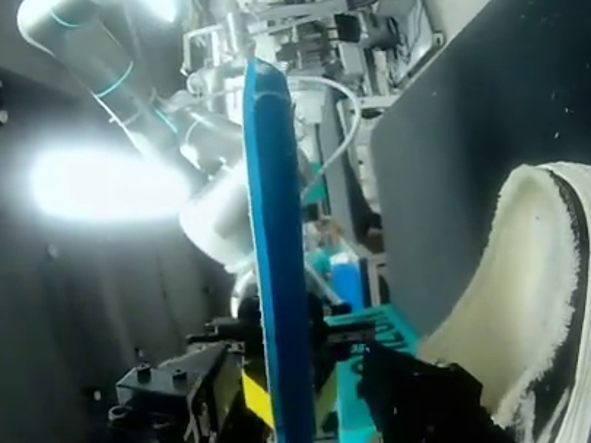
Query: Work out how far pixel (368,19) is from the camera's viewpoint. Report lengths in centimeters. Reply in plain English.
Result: The depth of pixel (368,19) is 177.6 cm.
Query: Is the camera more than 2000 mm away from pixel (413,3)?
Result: No
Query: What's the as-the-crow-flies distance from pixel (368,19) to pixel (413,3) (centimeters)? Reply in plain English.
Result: Taking depth into account, pixel (368,19) and pixel (413,3) are 47.2 cm apart.
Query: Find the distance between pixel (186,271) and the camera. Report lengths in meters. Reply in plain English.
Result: From the lens, pixel (186,271) is about 4.921 m away.
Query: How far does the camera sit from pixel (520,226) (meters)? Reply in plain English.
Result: The distance between the lens and pixel (520,226) is 0.135 m.
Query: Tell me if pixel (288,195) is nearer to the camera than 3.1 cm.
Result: No
